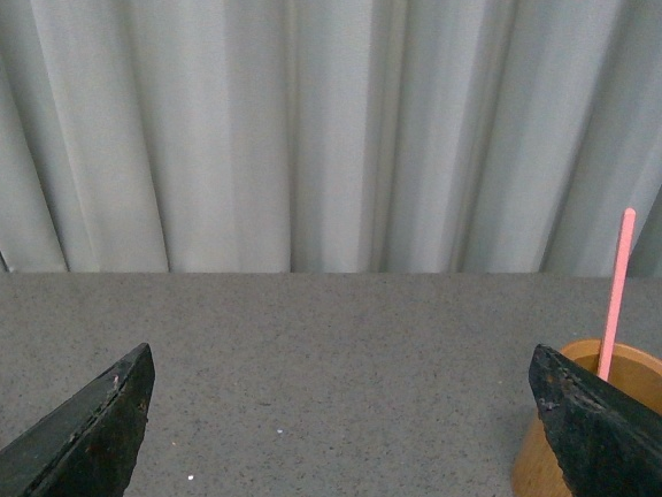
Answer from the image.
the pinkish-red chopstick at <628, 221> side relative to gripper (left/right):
Right.
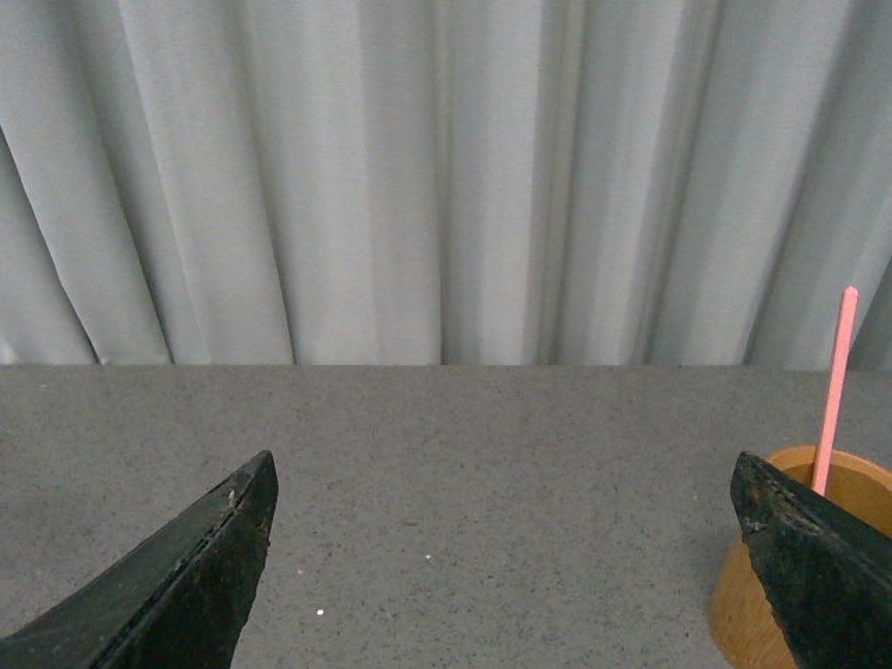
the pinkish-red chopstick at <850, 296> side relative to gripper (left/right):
Right.
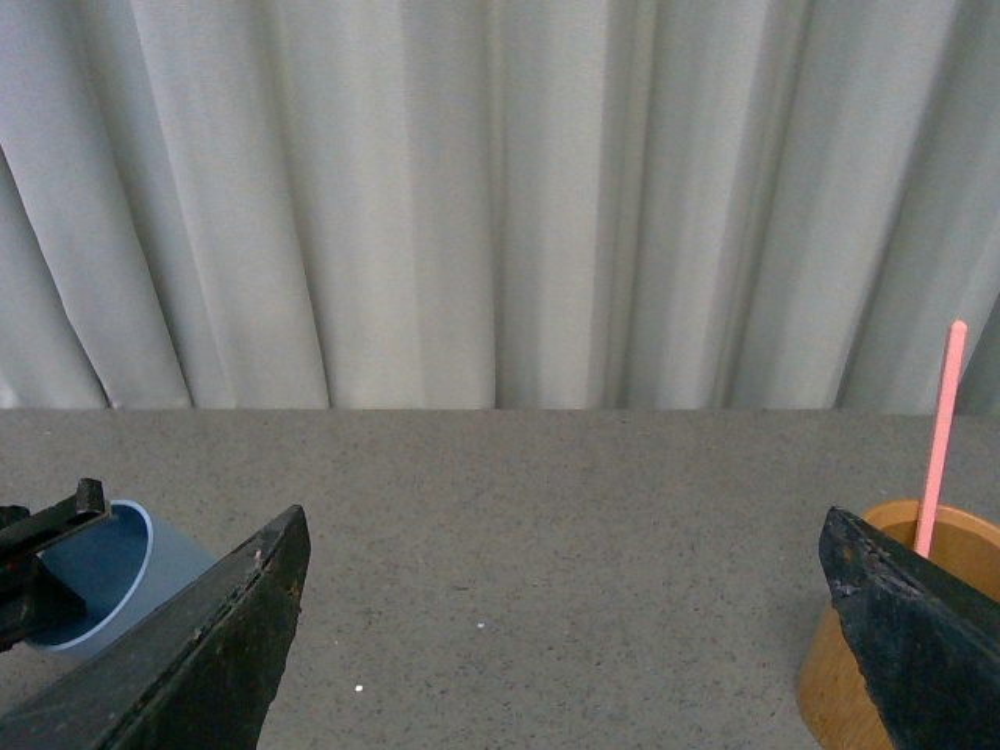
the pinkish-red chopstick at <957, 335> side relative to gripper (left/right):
Right.
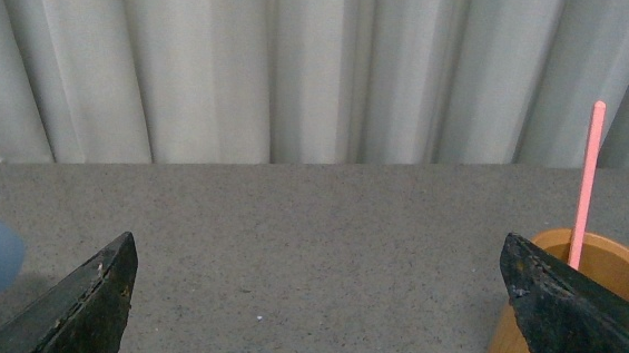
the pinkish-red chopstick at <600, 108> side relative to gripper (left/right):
Right.
